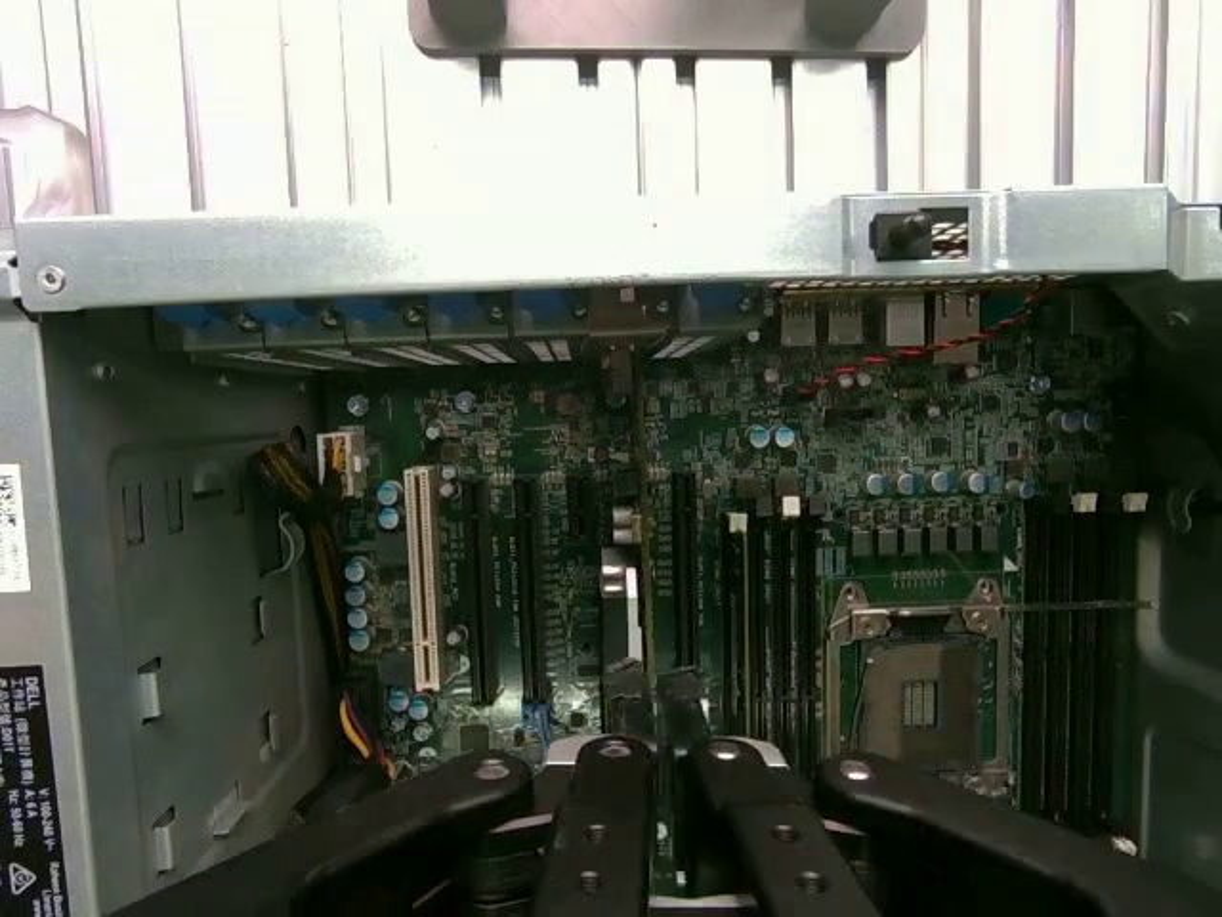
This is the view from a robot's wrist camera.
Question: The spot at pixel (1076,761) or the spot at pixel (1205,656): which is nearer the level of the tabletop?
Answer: the spot at pixel (1076,761)

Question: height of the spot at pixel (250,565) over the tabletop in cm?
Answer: 6.2 centimetres

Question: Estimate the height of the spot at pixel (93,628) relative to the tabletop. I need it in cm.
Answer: 13.8 centimetres

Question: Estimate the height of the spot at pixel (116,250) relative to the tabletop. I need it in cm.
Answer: 15.8 centimetres

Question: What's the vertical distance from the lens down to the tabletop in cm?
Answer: 30.0 centimetres

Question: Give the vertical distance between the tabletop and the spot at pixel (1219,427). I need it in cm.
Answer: 4.4 centimetres

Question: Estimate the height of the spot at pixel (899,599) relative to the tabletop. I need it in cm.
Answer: 0.0 centimetres

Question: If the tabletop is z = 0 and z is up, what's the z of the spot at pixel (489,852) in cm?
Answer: 20.5 centimetres

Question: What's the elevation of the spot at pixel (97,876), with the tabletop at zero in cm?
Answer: 13.9 centimetres

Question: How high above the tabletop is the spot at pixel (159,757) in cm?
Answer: 11.5 centimetres

